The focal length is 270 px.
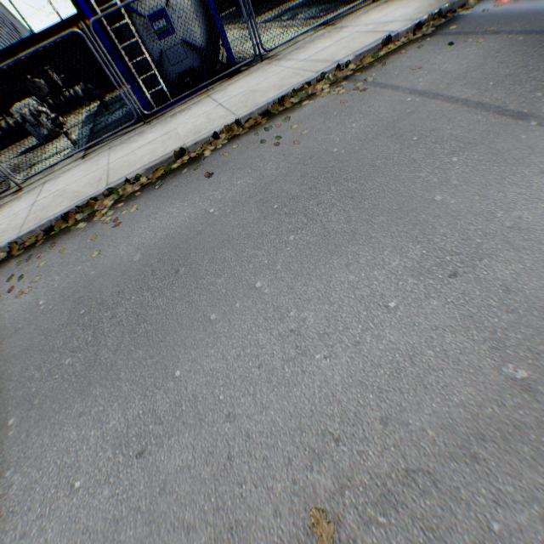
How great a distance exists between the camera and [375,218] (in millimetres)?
2738

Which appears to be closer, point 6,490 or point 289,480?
point 289,480

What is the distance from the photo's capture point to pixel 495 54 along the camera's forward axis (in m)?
4.08

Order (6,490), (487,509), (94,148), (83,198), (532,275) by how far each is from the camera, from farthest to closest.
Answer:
(94,148) > (83,198) > (6,490) > (532,275) > (487,509)

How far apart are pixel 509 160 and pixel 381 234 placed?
1474mm

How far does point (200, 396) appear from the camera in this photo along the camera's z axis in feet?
6.98

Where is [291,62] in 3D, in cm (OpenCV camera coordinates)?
(50, -520, 675)

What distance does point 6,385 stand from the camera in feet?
9.61

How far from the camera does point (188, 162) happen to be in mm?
5297

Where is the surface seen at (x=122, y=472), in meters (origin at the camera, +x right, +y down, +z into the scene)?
(-1.07, 1.44, 1.95)

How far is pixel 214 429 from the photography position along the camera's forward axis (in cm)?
193

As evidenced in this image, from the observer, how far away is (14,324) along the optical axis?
3.65m

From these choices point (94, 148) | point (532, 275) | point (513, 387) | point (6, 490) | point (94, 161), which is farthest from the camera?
point (94, 148)

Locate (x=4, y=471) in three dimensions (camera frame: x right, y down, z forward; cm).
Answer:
(-223, 166, 227)

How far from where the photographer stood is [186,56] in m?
7.07

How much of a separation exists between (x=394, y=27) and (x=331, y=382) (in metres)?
7.55

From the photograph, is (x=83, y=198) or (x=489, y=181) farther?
(x=83, y=198)

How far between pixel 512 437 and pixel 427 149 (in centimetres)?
294

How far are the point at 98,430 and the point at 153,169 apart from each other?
4664 mm

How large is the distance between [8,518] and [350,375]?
8.91 feet

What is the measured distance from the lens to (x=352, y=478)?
152cm

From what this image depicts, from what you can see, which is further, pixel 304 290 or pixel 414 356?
pixel 304 290

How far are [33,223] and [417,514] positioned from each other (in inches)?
277
